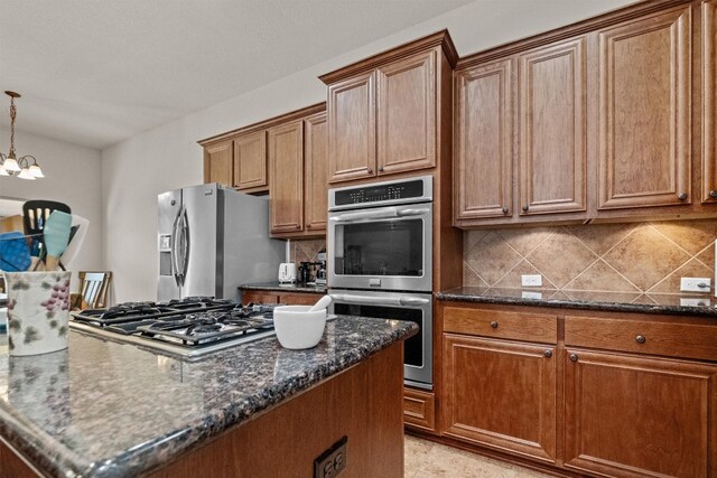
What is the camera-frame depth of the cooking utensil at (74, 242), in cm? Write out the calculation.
Edge pixels: (81, 216), (67, 270)
Actual size across the line of sight ≈ 12.4 cm
Size in the image = √((81 − 67)² + (270 − 216)²) = 56 px
Focal length ≈ 370 px
Depth = focal length × actual size / size in the image = 370 × 12.4 / 56 = 81.9 cm
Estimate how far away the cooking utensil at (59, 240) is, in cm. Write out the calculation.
Edge pixels: (61, 211), (49, 270)
Actual size across the line of sight ≈ 12.6 cm
Size in the image = √((61 − 49)² + (270 − 211)²) = 60 px
Depth = focal length × actual size / size in the image = 370 × 12.6 / 60 = 77.7 cm
